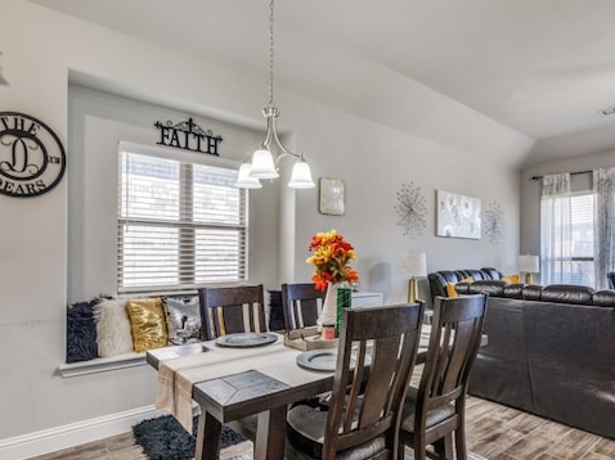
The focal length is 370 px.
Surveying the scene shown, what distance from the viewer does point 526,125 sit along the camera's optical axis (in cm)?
572

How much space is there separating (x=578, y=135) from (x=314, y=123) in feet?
15.6

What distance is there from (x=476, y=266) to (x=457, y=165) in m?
1.71

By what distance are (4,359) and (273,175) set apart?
82.2 inches

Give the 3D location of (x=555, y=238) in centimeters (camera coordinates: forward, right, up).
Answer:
(635, 441, -16)

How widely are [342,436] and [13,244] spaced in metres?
2.40

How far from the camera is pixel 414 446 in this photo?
163 cm

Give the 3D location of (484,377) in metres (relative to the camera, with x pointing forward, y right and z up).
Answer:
(3.09, 1.56, -1.30)

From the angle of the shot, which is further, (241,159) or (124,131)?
(241,159)

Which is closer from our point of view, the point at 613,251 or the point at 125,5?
the point at 125,5

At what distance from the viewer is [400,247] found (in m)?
4.88

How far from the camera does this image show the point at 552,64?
3.90m

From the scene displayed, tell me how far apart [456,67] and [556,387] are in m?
3.24

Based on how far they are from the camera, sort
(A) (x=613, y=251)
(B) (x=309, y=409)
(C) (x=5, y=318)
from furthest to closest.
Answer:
(A) (x=613, y=251)
(C) (x=5, y=318)
(B) (x=309, y=409)

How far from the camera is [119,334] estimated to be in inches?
116

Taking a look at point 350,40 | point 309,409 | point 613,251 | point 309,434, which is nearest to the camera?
point 309,434

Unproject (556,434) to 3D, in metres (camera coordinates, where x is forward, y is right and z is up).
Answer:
(2.48, 1.81, -1.49)

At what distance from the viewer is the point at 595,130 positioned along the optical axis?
574 cm

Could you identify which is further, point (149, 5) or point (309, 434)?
point (149, 5)

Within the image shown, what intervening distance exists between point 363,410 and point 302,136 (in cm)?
310

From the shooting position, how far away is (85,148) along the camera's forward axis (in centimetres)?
309

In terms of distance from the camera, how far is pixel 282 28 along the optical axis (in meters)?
3.30

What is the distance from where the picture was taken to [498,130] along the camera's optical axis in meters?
5.77
